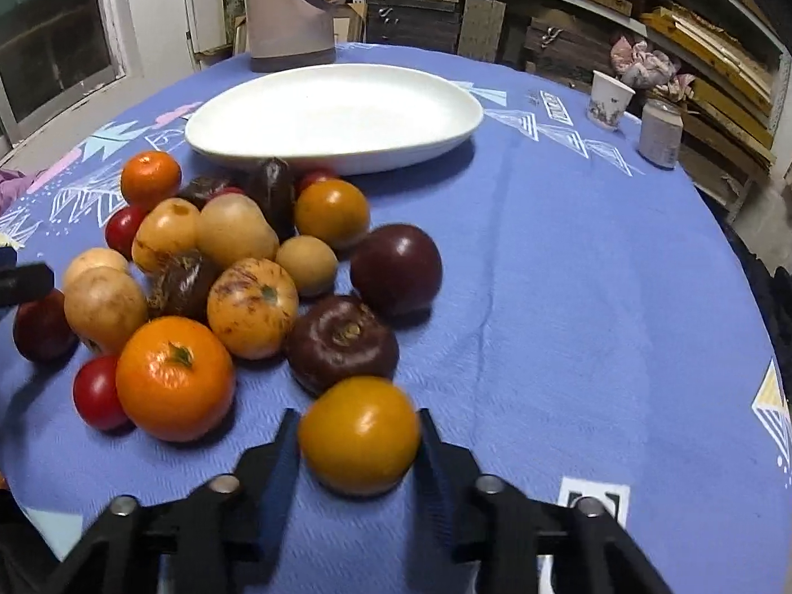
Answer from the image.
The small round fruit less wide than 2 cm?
no
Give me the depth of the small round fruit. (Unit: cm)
about 9.3 cm
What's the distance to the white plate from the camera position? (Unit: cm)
about 18.7 cm
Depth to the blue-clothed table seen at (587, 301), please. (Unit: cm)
about 16.1 cm
